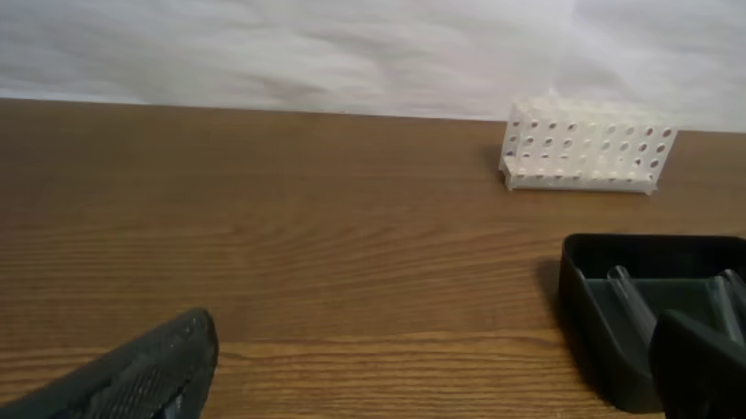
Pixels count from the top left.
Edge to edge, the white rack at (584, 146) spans 96 mm.
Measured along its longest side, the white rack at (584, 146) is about 187 mm.
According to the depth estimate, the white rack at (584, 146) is 486 mm from the camera.
